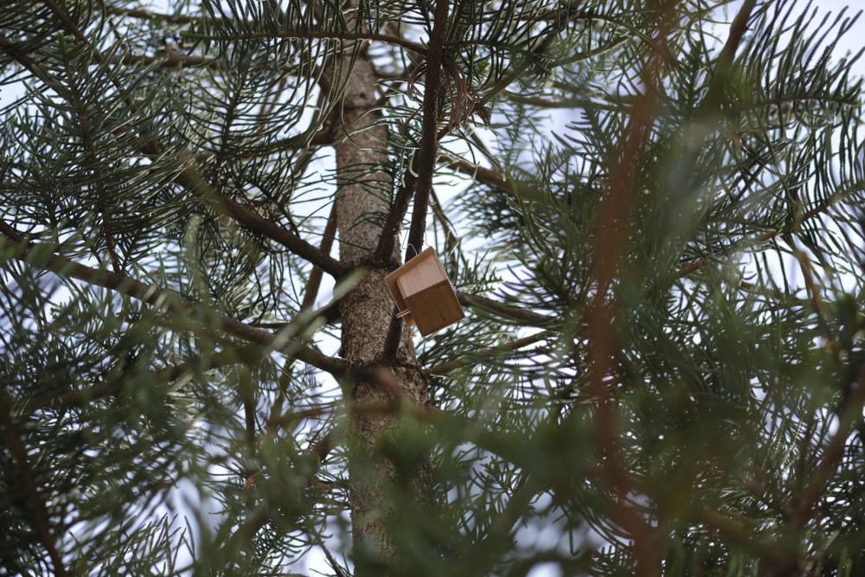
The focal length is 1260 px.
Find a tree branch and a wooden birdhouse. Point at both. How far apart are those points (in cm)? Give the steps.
Tree branch: pixel (316, 35), depth: about 261.6 cm
Wooden birdhouse: pixel (425, 293), depth: about 274.2 cm
Difference across the image: about 58.3 cm
Depth difference = 274.2 - 261.6 = 12.6 cm
Distance = sqrt(difference across the image^2 + depth difference^2) = sqrt(58.3^2 + 12.6^2) = 59.6 cm
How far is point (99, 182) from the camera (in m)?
2.722
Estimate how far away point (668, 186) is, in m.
2.092
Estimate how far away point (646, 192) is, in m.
2.166
